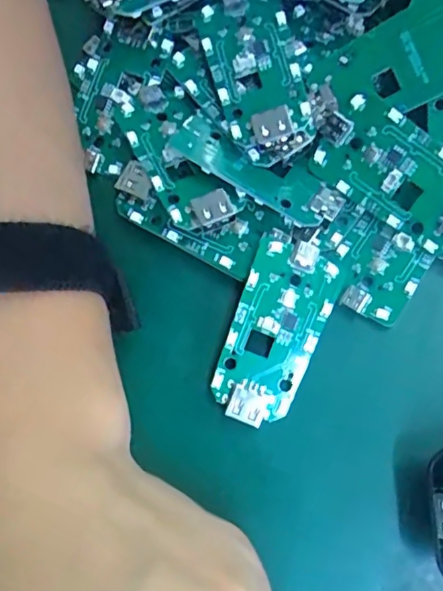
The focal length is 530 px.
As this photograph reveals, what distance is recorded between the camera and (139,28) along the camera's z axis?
224mm

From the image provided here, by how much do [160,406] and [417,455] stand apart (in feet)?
0.31

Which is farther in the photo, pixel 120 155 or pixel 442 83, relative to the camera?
pixel 120 155

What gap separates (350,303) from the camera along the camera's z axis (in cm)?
19.0

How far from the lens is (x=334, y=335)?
189 mm

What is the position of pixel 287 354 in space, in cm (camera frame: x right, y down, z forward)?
(2.4, 2.2, 18.7)

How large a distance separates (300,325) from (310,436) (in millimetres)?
40

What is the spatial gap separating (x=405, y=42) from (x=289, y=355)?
11.6 cm

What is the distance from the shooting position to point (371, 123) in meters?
0.20

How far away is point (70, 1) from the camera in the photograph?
0.798ft

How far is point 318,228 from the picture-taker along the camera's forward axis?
0.649 ft

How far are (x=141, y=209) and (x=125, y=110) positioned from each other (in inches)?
1.59

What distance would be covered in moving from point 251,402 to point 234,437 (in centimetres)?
1.7

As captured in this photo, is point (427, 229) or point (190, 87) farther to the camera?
point (190, 87)

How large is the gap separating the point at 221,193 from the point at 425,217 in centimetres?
7.2

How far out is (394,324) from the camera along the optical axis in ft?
0.62

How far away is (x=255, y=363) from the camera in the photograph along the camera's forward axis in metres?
0.19

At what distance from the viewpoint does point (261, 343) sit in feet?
0.61

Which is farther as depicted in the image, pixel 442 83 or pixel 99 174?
pixel 99 174

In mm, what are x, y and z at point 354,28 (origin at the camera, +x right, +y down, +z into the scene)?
(50, -99, 214)

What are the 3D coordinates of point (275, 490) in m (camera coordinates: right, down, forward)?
(0.020, 0.071, 0.185)
